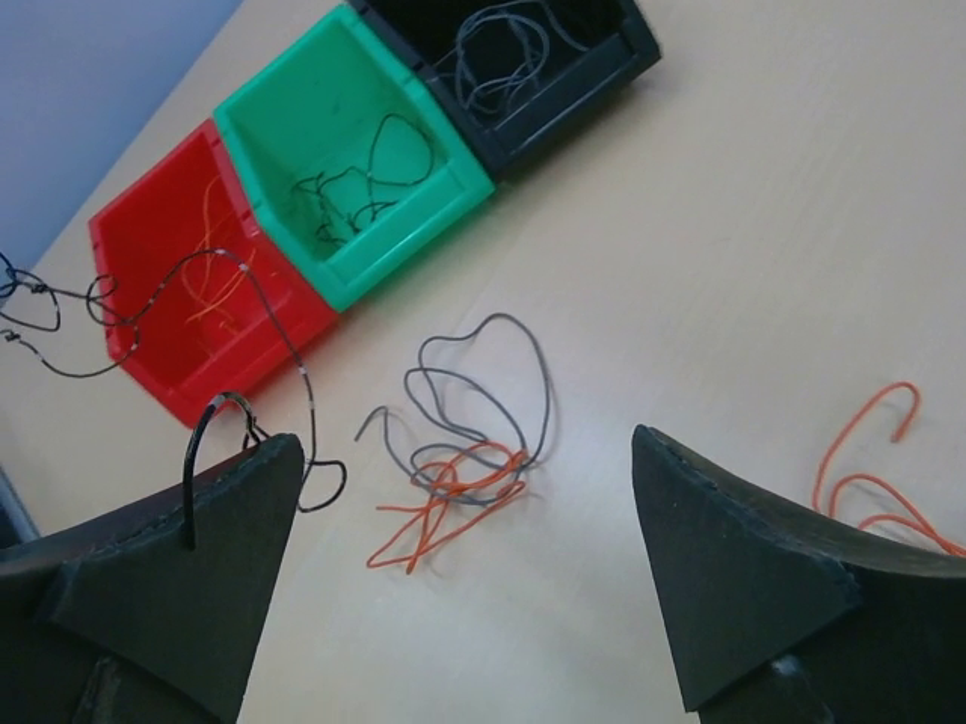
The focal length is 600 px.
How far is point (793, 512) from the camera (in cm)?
9.0
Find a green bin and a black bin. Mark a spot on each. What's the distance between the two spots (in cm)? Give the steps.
Green bin: pixel (356, 172), depth ≈ 44.2 cm
Black bin: pixel (510, 68), depth ≈ 41.5 cm
Gap across the image ≈ 13.0 cm
Depth gap = 44.2 - 41.5 = 2.7 cm
Distance = sqrt(gap across the image^2 + depth gap^2) = sqrt(13.0^2 + 2.7^2) = 13.3 cm
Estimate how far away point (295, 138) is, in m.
0.444
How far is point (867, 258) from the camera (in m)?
0.268
